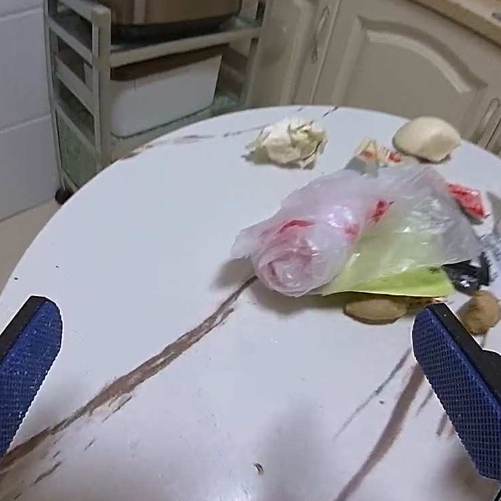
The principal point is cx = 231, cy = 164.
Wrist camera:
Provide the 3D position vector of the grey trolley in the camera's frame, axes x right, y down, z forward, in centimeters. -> (-26.8, -19.3, 83.6)
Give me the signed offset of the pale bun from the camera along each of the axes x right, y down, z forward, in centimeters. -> (20.4, -5.1, 42.4)
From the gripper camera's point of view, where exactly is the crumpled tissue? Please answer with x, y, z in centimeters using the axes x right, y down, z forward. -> (4.9, -4.0, 37.8)
